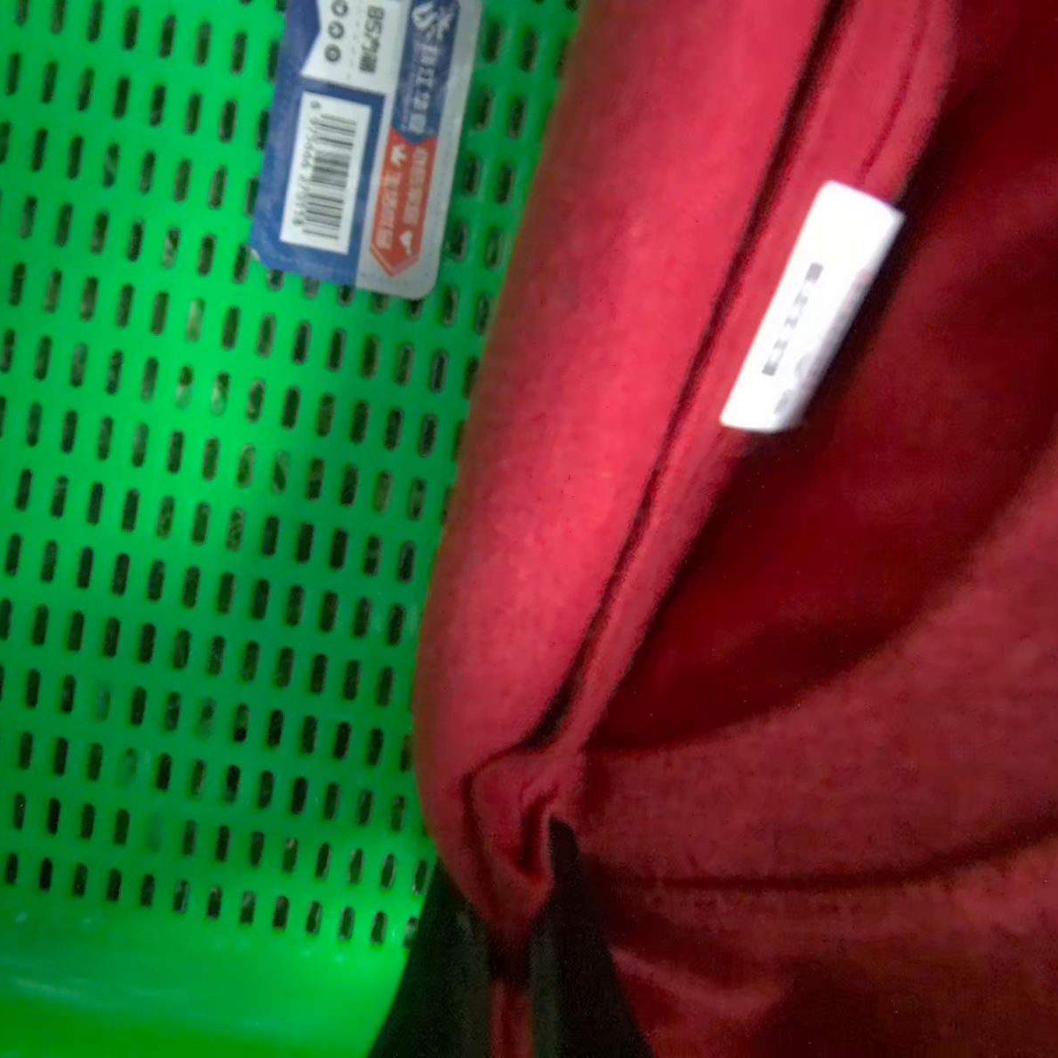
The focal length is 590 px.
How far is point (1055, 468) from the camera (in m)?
0.062
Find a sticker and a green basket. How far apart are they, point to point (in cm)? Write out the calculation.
Sticker: at (376, 60), depth ≈ 11.5 cm
Green basket: at (70, 460), depth ≈ 13.1 cm
Difference across the image ≈ 10.1 cm
Depth difference = 13.1 − 11.5 = 1.6 cm
Straight-line distance = √(difference across the image² + depth difference²) = √(10.1² + 1.6²) = 10.2 cm
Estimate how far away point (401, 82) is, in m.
0.116
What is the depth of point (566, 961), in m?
0.065
